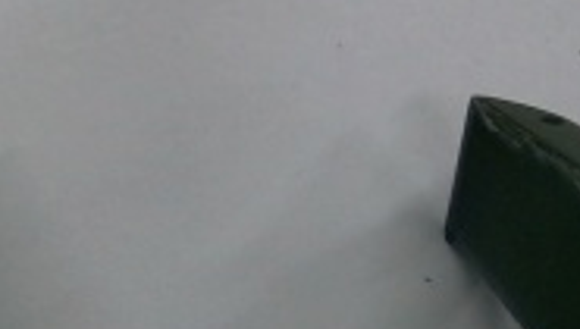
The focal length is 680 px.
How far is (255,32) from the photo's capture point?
0.124 meters

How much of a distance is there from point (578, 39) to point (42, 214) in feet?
0.331

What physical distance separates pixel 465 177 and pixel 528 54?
0.143ft

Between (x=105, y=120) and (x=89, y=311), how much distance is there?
0.032 meters

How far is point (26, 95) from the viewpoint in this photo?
110mm

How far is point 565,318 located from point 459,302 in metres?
0.027

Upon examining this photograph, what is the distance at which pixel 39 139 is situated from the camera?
0.107 meters

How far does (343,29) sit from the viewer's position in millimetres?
127

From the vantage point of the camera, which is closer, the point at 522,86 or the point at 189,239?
the point at 189,239

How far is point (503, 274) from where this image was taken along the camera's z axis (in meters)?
0.094

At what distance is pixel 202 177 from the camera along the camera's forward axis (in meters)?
0.110

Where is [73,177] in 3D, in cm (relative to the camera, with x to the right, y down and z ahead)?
(-3.5, 0.2, 10.6)

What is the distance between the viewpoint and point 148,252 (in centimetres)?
10.3

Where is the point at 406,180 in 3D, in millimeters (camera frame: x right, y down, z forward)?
(18, 2, 117)

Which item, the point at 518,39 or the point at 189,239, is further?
the point at 518,39

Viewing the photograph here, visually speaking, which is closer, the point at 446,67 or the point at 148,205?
the point at 148,205

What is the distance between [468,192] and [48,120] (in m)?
0.066

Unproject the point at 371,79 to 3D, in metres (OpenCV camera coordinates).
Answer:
(0.014, -0.015, 0.124)

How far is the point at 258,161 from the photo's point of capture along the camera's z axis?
0.371 feet

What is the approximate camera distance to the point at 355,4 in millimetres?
130
